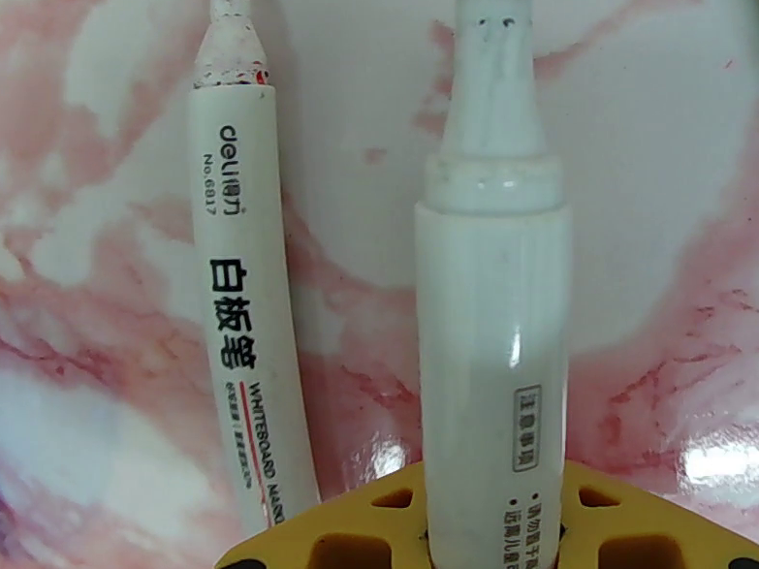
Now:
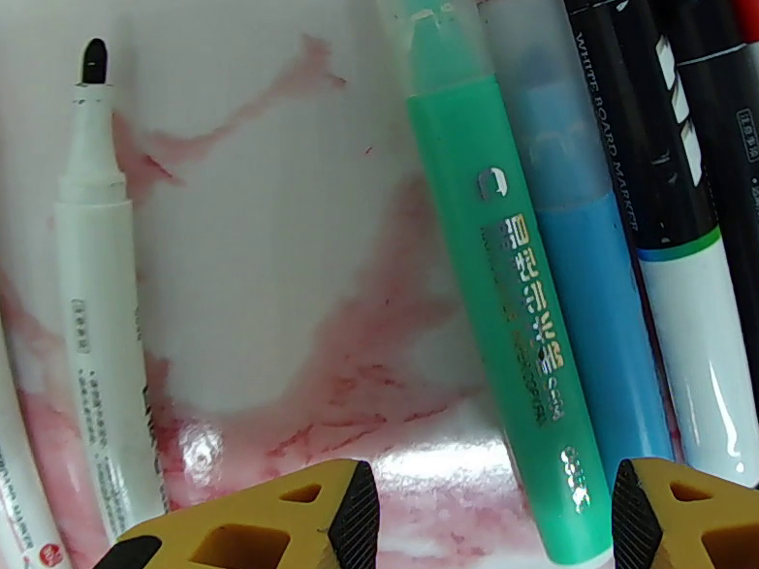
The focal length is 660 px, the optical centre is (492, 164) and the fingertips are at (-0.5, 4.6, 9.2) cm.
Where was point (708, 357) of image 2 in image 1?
out of view
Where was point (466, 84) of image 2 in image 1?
out of view
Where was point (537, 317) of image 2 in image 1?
out of view
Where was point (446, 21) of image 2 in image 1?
out of view
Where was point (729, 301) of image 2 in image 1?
out of view
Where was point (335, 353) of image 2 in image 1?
[696, 278]
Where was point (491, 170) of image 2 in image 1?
out of view
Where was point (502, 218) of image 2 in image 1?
out of view
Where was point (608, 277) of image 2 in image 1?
out of view
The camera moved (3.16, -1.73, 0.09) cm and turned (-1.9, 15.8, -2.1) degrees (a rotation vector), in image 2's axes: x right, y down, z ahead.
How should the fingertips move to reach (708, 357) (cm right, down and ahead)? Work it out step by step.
Match in image 1: out of view, so can't triangulate
Estimated depth ≈ 11.0 cm
Right of the camera ≈ 3.9 cm
Down from the camera ≈ 3.5 cm
Offset = (right, down, depth) - fingertips = (3.9, 3.5, 11.0) - (-0.5, 4.6, 9.2) = (4.4, -1.1, 1.8) cm
Between the fingers? no
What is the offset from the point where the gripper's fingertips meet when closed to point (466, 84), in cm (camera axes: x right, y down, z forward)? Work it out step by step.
Match in image 1: out of view, so can't triangulate
Estimated depth ≈ 10.0 cm
Right of the camera = (x - centre x) · depth / focal length = (466 - 492) · 10.0 / 660 = -0.4 cm
Down from the camera = (y - centre y) · depth / focal length = (84 - 164) · 10.0 / 660 = -1.2 cm
Offset = (right, down, depth) - fingertips = (-0.4, -1.2, 10.0) - (-0.5, 4.6, 9.2) = (0.1, -5.8, 0.8) cm
Between the fingers? no
